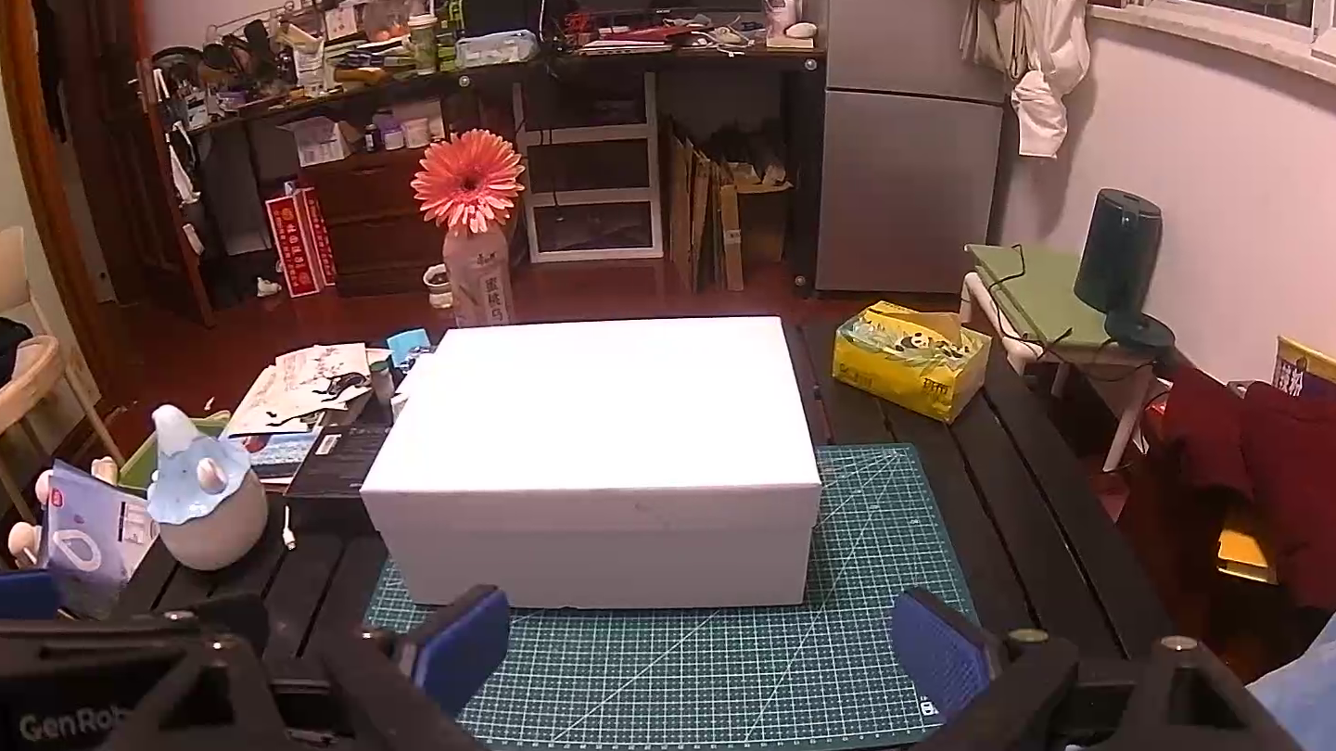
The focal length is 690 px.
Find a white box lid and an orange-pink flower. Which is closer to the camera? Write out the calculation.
White box lid: pixel (566, 424), depth ~ 45.7 cm
Orange-pink flower: pixel (467, 185), depth ~ 56.8 cm
Comparison: 45.7 < 56.8
Closer: white box lid
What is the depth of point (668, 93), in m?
2.039
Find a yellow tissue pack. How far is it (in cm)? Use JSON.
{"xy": [916, 361], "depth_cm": 63.3}
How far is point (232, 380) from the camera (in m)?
1.733
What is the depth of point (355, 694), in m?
0.069
